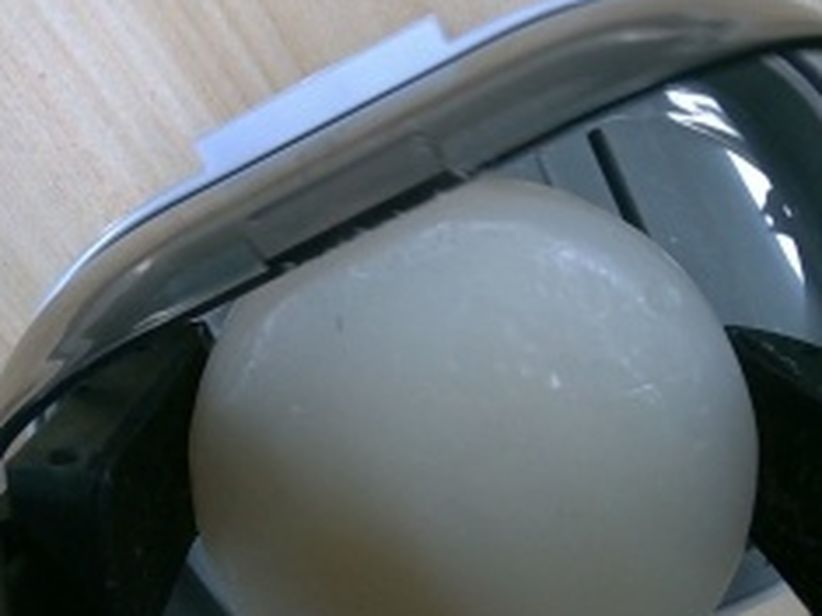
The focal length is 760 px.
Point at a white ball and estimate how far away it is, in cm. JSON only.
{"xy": [473, 435], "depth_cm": 7.7}
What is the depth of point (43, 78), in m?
0.140
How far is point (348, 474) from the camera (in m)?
0.079
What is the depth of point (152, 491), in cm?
7.6
